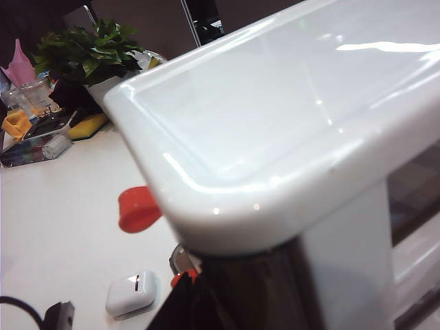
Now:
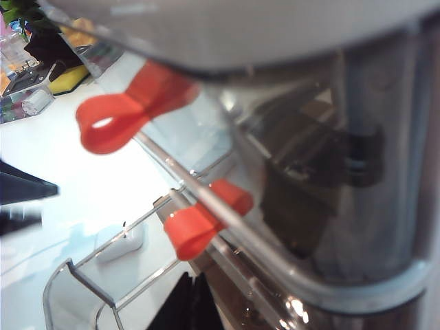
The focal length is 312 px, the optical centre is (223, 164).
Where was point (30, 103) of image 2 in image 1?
[50, 148]
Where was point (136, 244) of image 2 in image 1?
[148, 299]
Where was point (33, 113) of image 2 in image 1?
[51, 157]
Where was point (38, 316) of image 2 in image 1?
out of view
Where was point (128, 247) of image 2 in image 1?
[140, 301]
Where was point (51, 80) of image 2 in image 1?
[71, 126]
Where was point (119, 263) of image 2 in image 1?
[128, 317]
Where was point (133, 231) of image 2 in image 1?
[146, 286]
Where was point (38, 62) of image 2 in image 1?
[60, 109]
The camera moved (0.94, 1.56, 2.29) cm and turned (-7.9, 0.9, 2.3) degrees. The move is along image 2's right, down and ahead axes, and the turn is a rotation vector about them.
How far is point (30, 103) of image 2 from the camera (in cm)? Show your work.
In image 1: (50, 148)
Lens distortion: small
Corrected for the turn = (50, 148) rotated by (7.9, -0.9, -2.3) degrees = (39, 111)
Parallax in x = 39 - 30 = 9 px, too small to triangulate
Depth ~ 80.7 cm
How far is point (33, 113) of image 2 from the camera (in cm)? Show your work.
In image 1: (51, 157)
Lens distortion: small
Corrected for the turn = (51, 157) rotated by (7.9, -0.9, -2.3) degrees = (42, 121)
Parallax in x = 42 - 33 = 9 px, too small to triangulate
Depth ~ 81.5 cm
